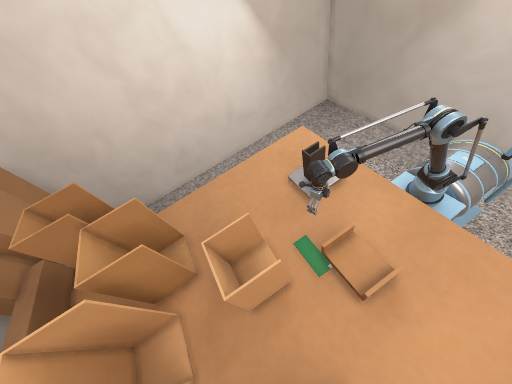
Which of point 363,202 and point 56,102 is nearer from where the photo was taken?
point 363,202

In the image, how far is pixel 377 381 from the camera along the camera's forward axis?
799 millimetres

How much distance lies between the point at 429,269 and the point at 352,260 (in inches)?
14.23

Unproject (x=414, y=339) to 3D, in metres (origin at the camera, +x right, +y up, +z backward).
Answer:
(0.691, -0.643, -0.843)

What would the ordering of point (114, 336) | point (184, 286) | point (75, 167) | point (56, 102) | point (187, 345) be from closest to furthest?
point (114, 336)
point (187, 345)
point (184, 286)
point (56, 102)
point (75, 167)

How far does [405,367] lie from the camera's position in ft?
2.631

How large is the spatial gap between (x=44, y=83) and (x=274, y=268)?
2.338m

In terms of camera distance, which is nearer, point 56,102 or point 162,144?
point 56,102

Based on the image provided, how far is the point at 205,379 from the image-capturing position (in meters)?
0.942

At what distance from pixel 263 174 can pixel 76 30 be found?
1.848 m

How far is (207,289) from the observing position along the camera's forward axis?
1192 millimetres

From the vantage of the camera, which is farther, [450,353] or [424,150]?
[424,150]

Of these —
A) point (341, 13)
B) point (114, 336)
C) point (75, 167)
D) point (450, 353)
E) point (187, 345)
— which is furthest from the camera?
point (341, 13)

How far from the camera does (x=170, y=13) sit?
67.25 inches

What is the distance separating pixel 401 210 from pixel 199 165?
244.3 cm

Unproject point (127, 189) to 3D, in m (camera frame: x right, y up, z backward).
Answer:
(-1.681, 0.033, -2.527)

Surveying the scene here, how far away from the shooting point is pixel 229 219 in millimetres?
1455

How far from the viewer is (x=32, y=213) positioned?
112.1 centimetres

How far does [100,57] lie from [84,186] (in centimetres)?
140.3

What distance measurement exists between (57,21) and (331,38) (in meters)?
2.830

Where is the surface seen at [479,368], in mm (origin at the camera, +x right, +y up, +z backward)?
(870, -687, -752)

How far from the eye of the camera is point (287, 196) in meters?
1.444

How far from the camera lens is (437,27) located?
5.396ft
